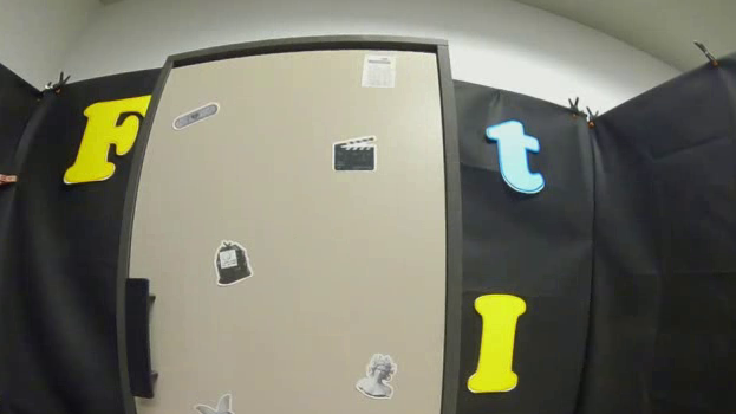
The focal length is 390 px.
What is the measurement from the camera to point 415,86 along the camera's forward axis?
1.448 ft

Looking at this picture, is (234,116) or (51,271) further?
(51,271)

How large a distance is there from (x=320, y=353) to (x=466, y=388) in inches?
28.86

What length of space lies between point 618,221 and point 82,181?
1.530 m

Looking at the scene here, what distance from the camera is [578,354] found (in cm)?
93.0

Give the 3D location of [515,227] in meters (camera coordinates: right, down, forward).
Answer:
(0.424, 0.053, 1.035)

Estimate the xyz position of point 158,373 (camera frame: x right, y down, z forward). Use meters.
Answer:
(-0.238, 0.194, 0.336)

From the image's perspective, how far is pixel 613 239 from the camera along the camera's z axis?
951mm

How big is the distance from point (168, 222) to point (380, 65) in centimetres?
33.1

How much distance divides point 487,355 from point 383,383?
706 millimetres

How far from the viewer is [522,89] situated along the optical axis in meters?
1.231

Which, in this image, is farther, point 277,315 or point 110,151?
point 110,151

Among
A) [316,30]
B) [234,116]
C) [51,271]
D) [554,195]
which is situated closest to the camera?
[234,116]

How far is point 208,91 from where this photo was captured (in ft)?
1.475

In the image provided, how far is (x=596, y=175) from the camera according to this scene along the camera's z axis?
110.0 centimetres

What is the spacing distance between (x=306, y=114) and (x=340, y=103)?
1.65 inches

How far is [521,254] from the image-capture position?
1.011 metres

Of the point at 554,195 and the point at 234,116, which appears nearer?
the point at 234,116

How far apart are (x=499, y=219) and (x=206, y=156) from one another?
84.1 centimetres

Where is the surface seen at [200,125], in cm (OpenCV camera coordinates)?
(-20.4, -12.4, 43.2)

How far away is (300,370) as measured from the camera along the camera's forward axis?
1.124 ft

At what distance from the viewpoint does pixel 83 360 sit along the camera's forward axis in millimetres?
687

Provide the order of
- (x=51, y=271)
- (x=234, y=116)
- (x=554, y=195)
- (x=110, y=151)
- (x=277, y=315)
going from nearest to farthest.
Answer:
(x=277, y=315) < (x=234, y=116) < (x=51, y=271) < (x=110, y=151) < (x=554, y=195)
